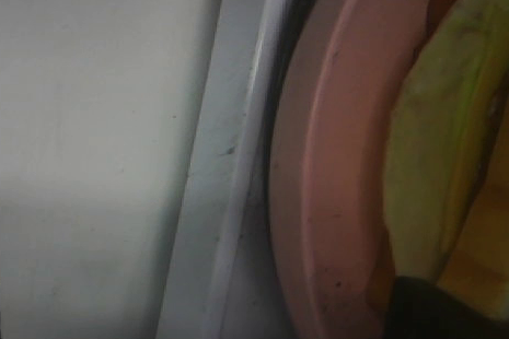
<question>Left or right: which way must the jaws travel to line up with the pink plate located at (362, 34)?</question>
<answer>right</answer>
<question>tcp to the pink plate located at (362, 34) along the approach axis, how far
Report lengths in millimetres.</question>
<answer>about 96 mm</answer>
